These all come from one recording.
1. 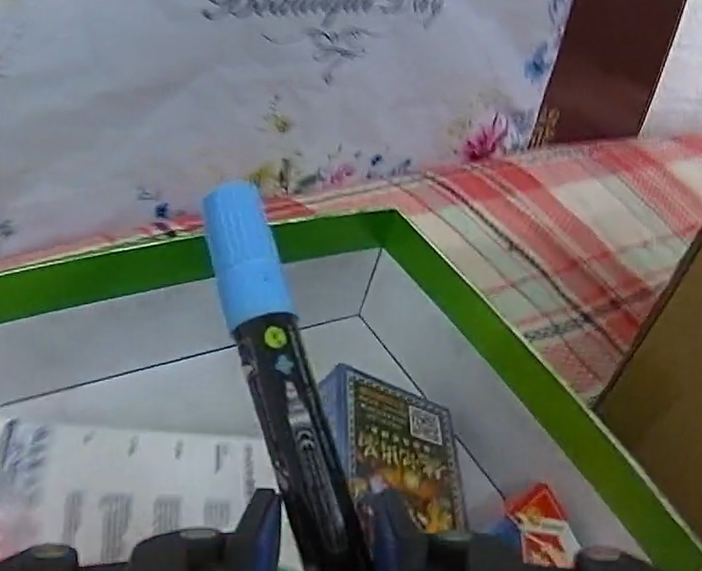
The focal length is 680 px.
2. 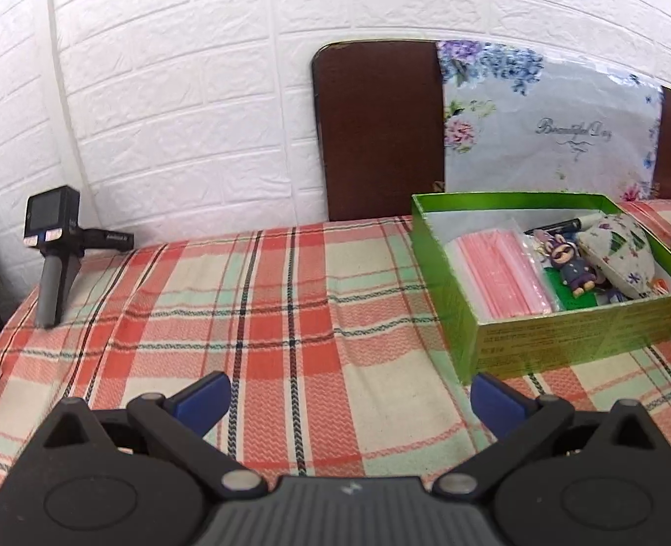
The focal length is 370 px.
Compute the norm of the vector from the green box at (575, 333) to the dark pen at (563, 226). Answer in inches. 8.7
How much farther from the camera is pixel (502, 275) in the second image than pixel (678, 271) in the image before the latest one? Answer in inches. 2.5
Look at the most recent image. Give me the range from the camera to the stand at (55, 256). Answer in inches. 15.0
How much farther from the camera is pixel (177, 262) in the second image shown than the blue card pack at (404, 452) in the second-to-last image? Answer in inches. 8.1
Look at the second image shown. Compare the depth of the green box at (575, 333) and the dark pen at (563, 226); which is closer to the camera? green box
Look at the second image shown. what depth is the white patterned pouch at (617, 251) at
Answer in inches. 10.6
